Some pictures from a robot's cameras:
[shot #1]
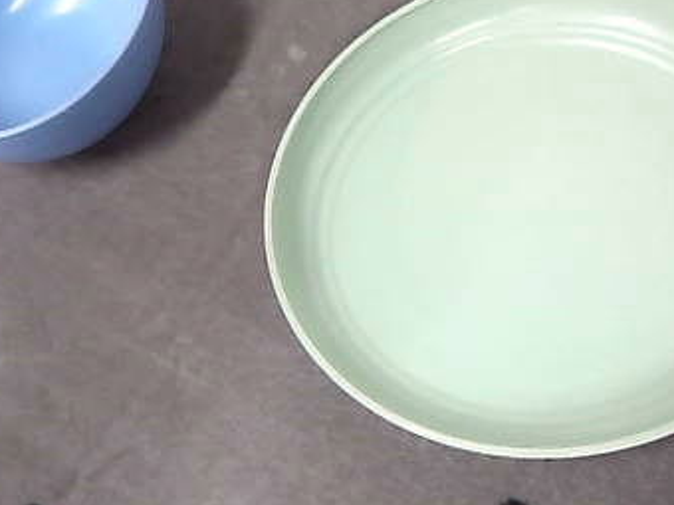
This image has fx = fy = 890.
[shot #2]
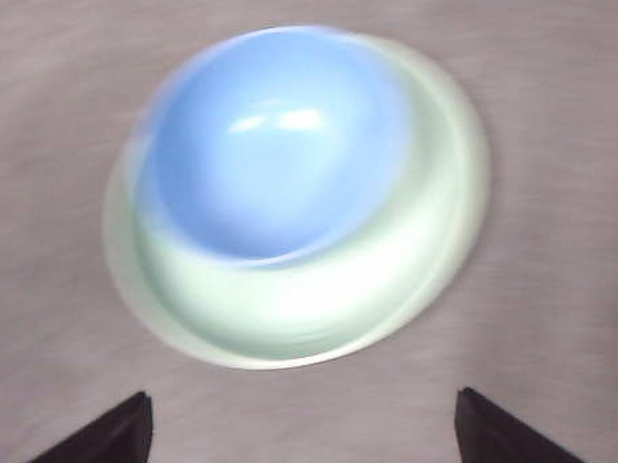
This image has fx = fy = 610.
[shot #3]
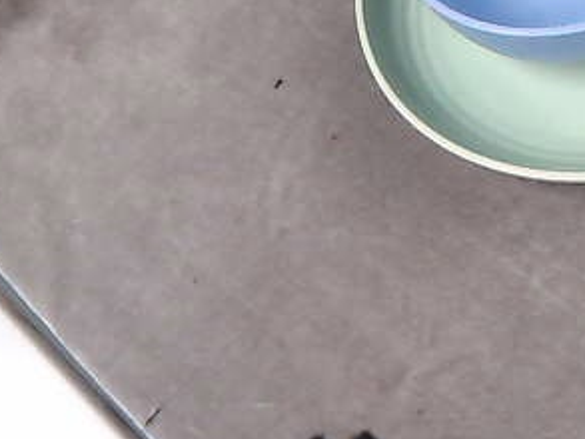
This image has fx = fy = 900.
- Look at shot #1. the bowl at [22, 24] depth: 44.2 cm
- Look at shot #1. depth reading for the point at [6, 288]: 38.9 cm
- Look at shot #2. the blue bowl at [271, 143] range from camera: 37.4 cm
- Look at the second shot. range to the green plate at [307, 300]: 32.7 cm
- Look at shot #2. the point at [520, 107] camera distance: 35.8 cm
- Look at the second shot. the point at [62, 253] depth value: 36.7 cm
